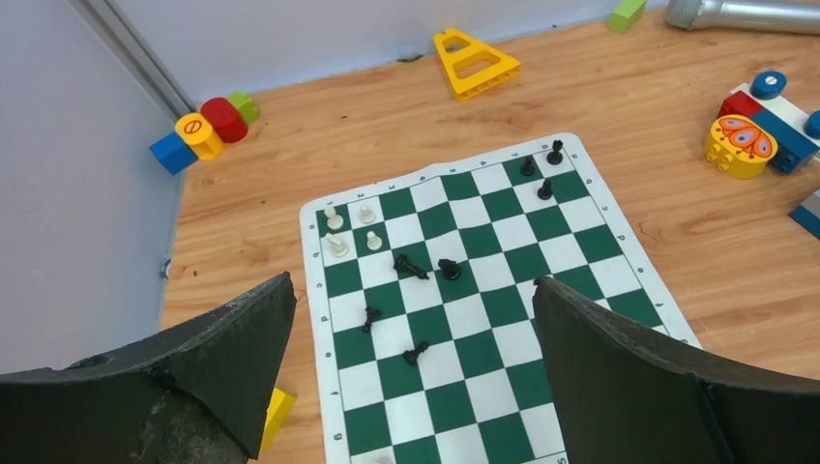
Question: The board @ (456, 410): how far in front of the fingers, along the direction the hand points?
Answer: Looks like 0.028 m.

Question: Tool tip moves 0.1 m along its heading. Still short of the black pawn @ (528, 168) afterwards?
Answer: Yes.

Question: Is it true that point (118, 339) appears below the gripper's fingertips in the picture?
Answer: Yes.

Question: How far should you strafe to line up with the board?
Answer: I'd say 0.035 m to the right.

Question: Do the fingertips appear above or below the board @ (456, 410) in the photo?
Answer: In the photo, the fingertips are above the board @ (456, 410).

